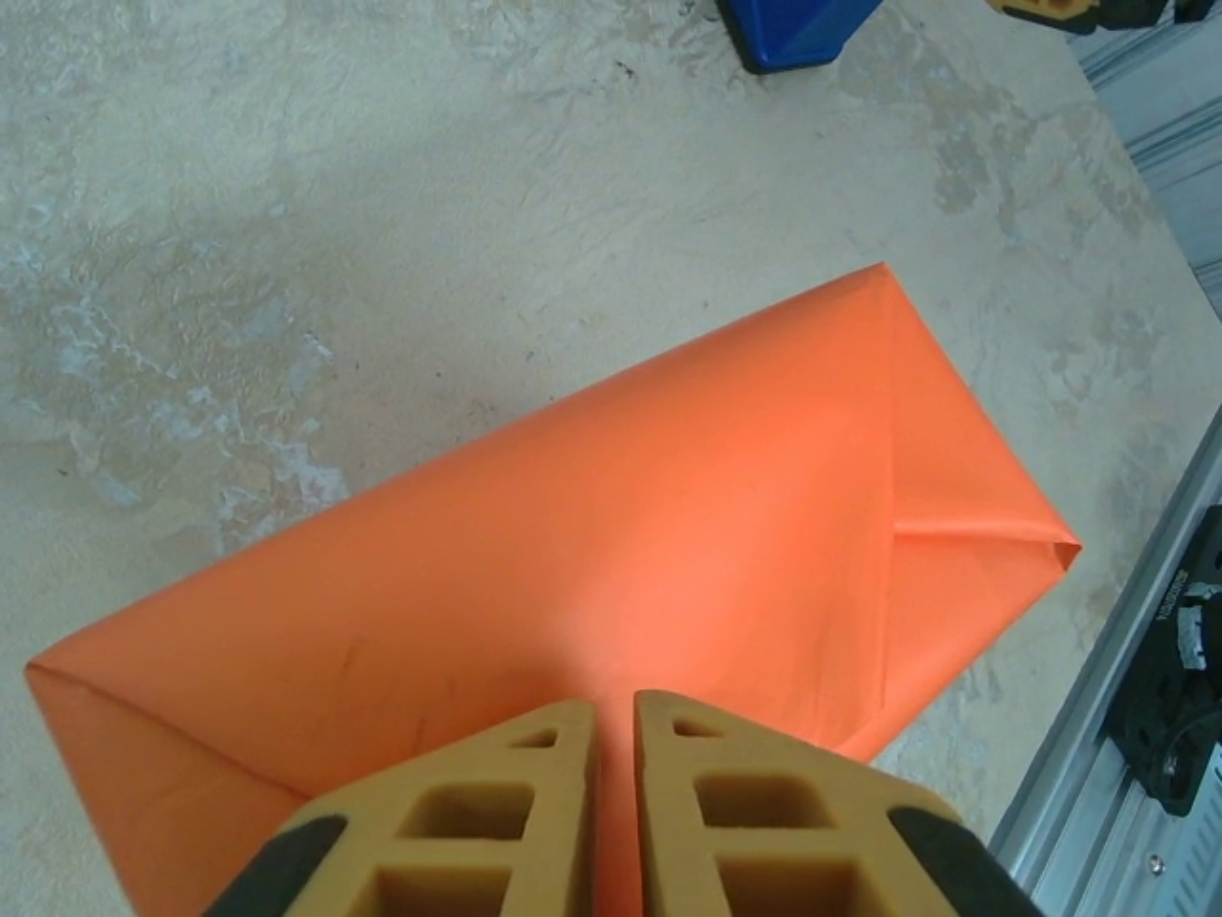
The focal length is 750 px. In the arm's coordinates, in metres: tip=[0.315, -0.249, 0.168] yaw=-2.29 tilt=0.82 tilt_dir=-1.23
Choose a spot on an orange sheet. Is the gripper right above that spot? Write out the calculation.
Orange sheet: at (783, 526)
Going straight down, the gripper lands at: (377, 669)
Gap right in the image ≈ 0.027 m
Gap up in the image ≈ 0.027 m
Image right, in the arm's axes = (cos(yaw), sin(yaw)) = (cos(-2.29), sin(-2.29)) = (-0.659, -0.752)
Image up, in the arm's axes = (-sin(yaw), cos(yaw)) = (0.752, -0.659)
Move = gap right · image right + gap up · image up = 0.027 · (-0.659, -0.752) + 0.027 · (0.752, -0.659) = (0.003, -0.038) m
New position = tip + move = (0.315, -0.249) + (0.003, -0.038) = (0.318, -0.287) m
Length of the move = √(0.003² + (-0.038)²) = 0.038 m
Lined up (within 0.02 m)? 0.038 ≥ 0.02, so no
